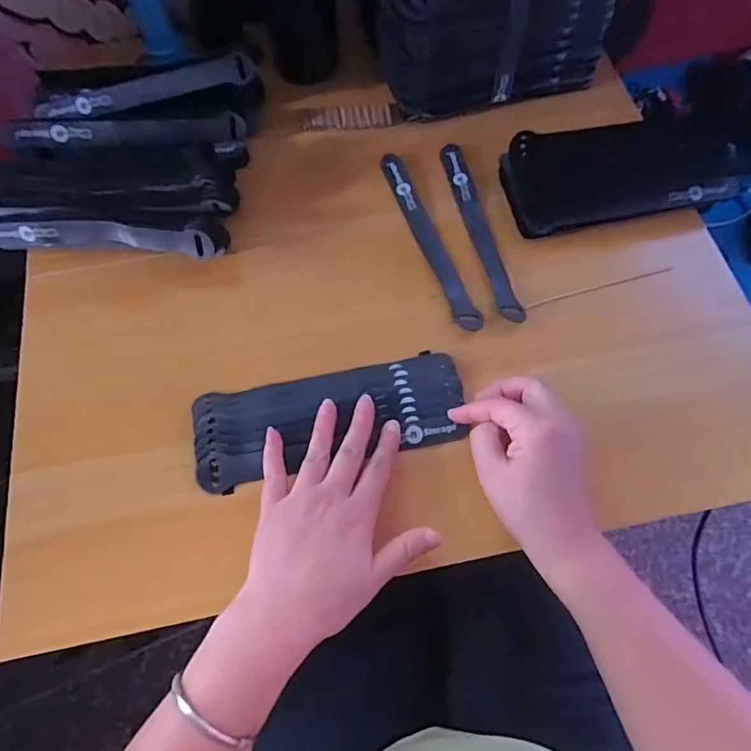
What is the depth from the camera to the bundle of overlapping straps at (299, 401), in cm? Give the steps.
Edge pixels: (193, 449), (464, 397)
Real size across the line of sight ≈ 20.9 cm
Apparent size = √((464 − 193)² + (449 − 397)²) = 276 px
Focal length ≈ 510 px
Distance from the camera = focal length × real size / apparent size = 510 × 20.9 / 276 = 38.6 cm
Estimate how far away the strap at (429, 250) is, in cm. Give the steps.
Edge pixels: (385, 155), (474, 331)
Real size across the line of sight ≈ 17.4 cm
Apparent size = √((474 − 385)² + (331 − 155)²) = 197 px
Distance from the camera = focal length × real size / apparent size = 510 × 17.4 / 197 = 45.0 cm
